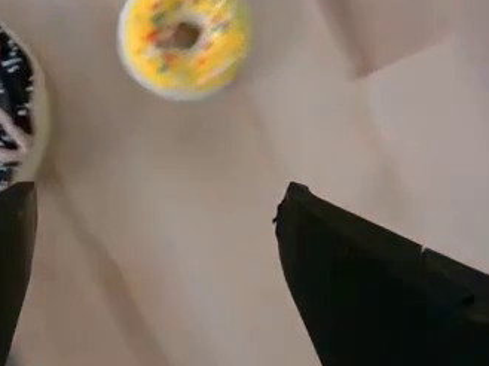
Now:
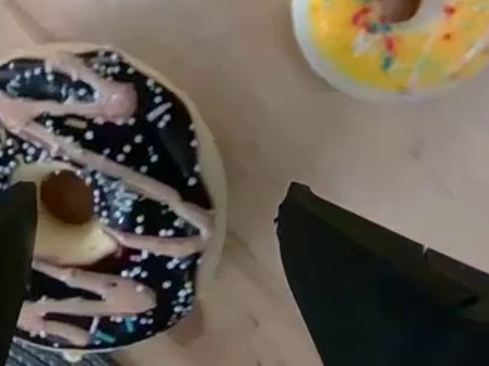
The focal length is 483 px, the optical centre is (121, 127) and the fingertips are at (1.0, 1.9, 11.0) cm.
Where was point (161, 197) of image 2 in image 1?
out of view
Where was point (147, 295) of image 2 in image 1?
out of view
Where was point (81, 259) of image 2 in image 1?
out of view
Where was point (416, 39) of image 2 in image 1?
[184, 59]
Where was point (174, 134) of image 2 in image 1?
[18, 79]
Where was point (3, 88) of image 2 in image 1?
out of view
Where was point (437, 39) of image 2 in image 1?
[196, 62]
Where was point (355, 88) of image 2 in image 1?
[142, 79]
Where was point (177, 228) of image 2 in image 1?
[5, 141]
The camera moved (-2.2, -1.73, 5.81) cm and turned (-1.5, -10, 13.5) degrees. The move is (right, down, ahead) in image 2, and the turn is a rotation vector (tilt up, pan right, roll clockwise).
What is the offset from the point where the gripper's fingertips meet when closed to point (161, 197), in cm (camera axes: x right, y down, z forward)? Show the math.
In image 1: out of view, so can't triangulate
Depth: about 11.2 cm
Right of the camera = (x - centre x) * depth / focal length = (161 - 121) * 11.2 / 483 = 0.9 cm
Down from the camera = (y - centre y) * depth / focal length = (197 - 127) * 11.2 / 483 = 1.6 cm
From the fingertips = (right, down, depth) - fingertips = (0.9, 1.6, 11.2) - (1.0, 1.9, 11.0) = (-0.1, -0.3, 0.2) cm
Would the fingertips close on that exact spot? yes
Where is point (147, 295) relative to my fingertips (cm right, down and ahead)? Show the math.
In image 1: out of view, so can't triangulate
Depth: about 11.5 cm
Right of the camera = (x - centre x) * depth / focal length = (147 - 121) * 11.5 / 483 = 0.6 cm
Down from the camera = (y - centre y) * depth / focal length = (295 - 127) * 11.5 / 483 = 4.0 cm
From the fingertips = (right, down, depth) - fingertips = (0.6, 4.0, 11.5) - (1.0, 1.9, 11.0) = (-0.4, 2.1, 0.5) cm
Would the fingertips close on that exact spot? no
